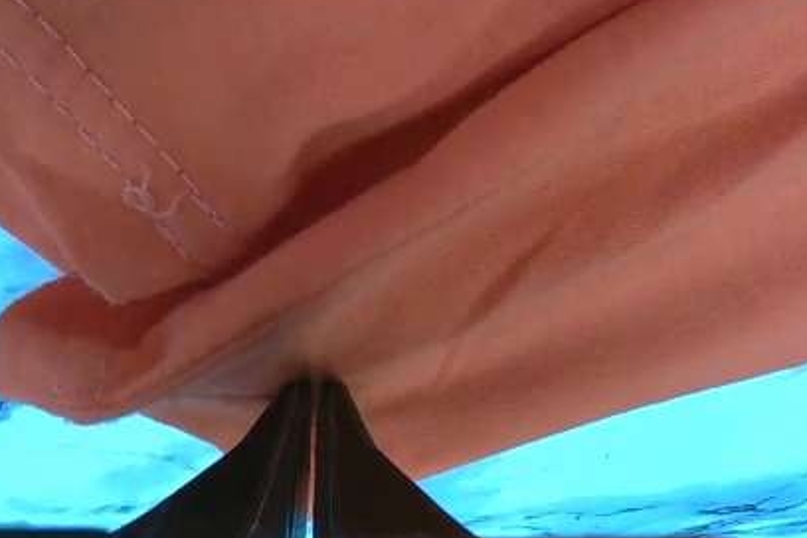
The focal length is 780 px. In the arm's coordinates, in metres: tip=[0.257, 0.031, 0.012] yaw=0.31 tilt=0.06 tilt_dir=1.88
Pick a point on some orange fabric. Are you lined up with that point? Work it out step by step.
Orange fabric: at (533, 127)
Where the gripper would land: (314, 397)
Offset right in the picture ≈ 0.031 m
Offset up in the picture ≈ 0.065 m
Picture right, in the arm's axes = (cos(yaw), sin(yaw)) = (cos(0.31), sin(0.31)) = (0.952, 0.305)
Picture up, in the arm's axes = (-sin(yaw), cos(yaw)) = (-0.305, 0.952)
Move = offset right · picture right + offset up · picture up = 0.031 · (0.952, 0.305) + 0.065 · (-0.305, 0.952) = (0.010, 0.071) m
Target = tip + move = (0.257, 0.031) + (0.010, 0.071) = (0.267, 0.102) m
Distance to move = √(0.010² + 0.071²) = 0.072 m
Lined up (within 0.02 m)? 0.072 ≥ 0.02, so no
